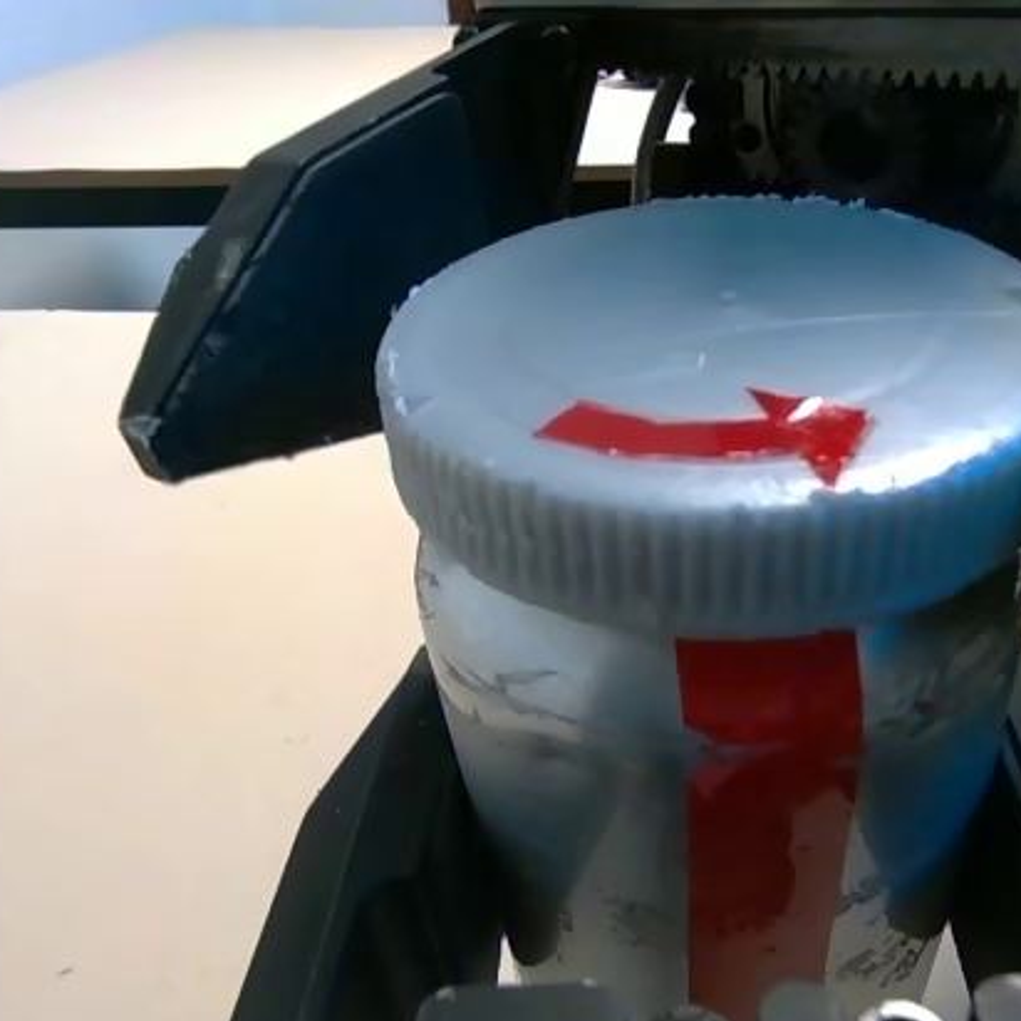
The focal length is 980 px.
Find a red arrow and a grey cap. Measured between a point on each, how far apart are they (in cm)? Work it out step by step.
Red arrow: pixel (811, 427), depth ≈ 6.9 cm
Grey cap: pixel (695, 415), depth ≈ 7.1 cm
Gap across the image ≈ 0.8 cm
Depth gap = 7.1 − 6.9 = 0.2 cm
Distance = √(gap across the image² + depth gap²) = √(0.8² + 0.2²) = 0.8 cm
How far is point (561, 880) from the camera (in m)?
0.090
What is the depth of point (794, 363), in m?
0.075
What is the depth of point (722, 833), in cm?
8.0
